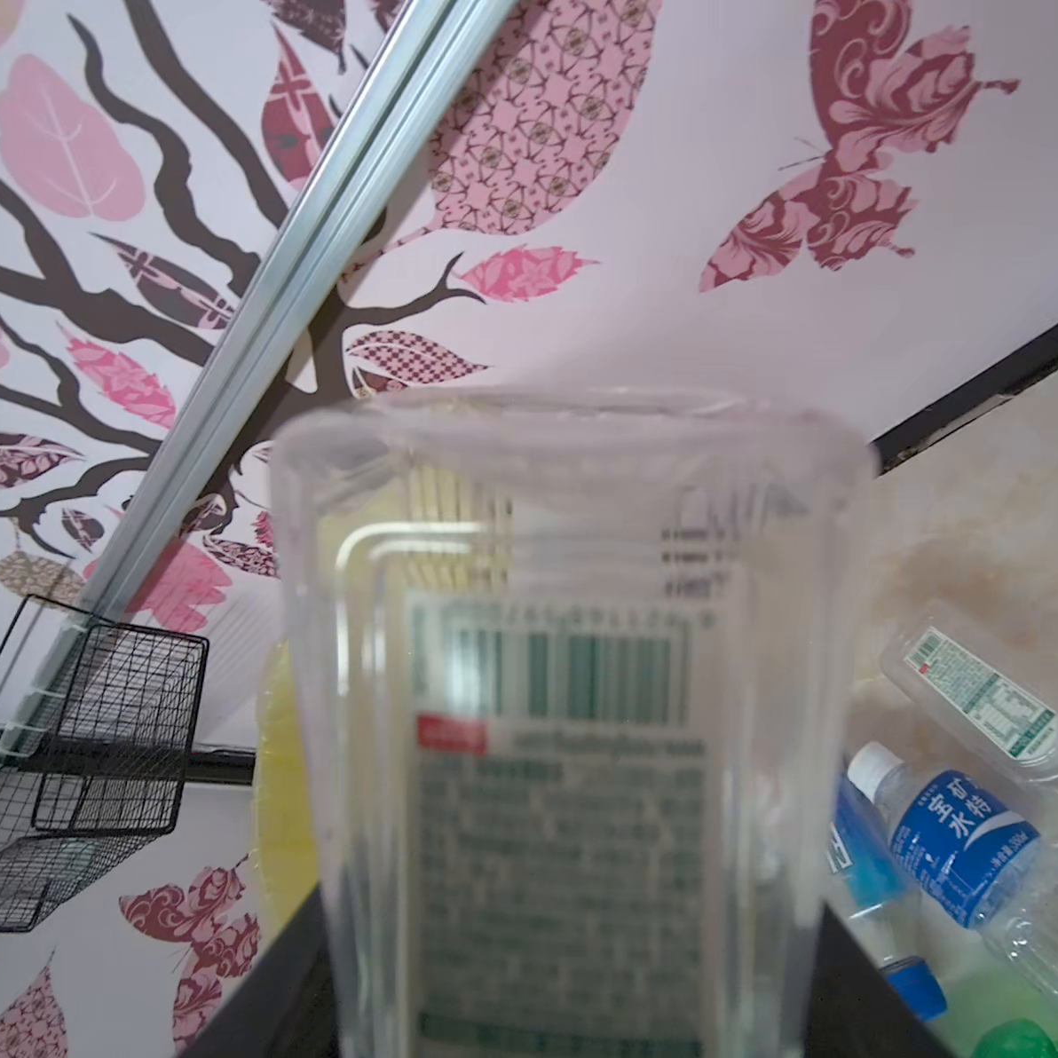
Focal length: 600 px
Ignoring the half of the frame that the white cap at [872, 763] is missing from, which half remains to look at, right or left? right
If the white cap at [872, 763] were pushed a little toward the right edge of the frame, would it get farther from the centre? yes
